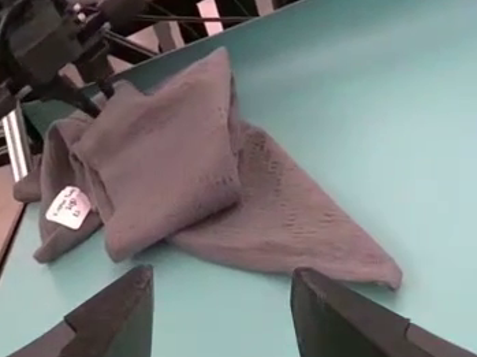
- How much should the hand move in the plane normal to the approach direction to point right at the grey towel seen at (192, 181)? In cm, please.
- left: 0.2 cm, then down: 6.4 cm
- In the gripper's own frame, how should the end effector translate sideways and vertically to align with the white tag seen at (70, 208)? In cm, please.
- left: 14.4 cm, then down: 12.7 cm
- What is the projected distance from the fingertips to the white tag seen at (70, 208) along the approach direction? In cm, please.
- 39.3 cm
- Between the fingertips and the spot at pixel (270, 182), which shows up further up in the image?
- the spot at pixel (270, 182)
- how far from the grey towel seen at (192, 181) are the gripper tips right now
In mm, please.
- 305 mm
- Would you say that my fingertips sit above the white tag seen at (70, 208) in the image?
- no
